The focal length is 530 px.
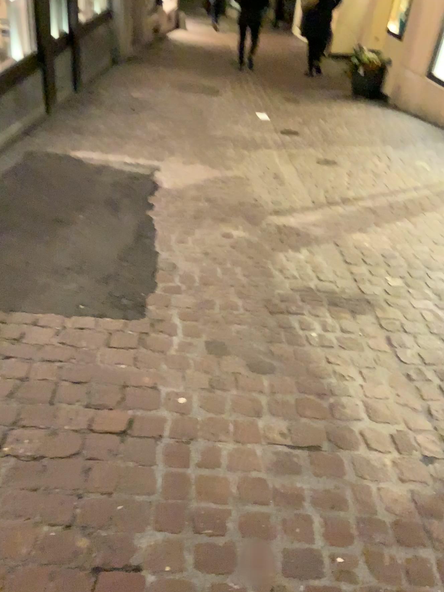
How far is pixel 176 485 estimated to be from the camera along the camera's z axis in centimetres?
147

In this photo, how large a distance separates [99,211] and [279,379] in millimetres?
1606

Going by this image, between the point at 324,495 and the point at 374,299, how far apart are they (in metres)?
1.23

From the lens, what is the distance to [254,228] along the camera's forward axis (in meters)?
3.05

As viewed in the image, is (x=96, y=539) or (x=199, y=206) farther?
(x=199, y=206)

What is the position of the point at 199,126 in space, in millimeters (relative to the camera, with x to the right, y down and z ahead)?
(-208, -1560, 4883)

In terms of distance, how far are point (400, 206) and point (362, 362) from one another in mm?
1911

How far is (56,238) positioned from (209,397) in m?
1.32

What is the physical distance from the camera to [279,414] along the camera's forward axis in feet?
5.78

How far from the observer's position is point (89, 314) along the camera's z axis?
6.99ft

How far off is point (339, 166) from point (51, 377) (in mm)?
3252

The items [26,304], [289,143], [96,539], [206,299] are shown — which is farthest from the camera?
[289,143]

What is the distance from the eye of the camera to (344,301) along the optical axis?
2.46 metres

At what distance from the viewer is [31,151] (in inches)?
145

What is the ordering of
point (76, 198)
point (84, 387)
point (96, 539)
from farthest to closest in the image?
1. point (76, 198)
2. point (84, 387)
3. point (96, 539)

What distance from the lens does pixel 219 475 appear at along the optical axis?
59.7 inches

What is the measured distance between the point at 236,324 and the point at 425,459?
867mm

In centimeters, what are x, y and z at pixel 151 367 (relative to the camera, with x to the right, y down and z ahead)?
(-25, 25, 188)

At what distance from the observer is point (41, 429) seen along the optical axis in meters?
1.58

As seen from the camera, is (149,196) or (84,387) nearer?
(84,387)

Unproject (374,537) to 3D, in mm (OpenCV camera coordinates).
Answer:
(402, 634, 1400)

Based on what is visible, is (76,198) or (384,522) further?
(76,198)

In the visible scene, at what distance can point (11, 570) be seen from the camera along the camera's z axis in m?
1.21
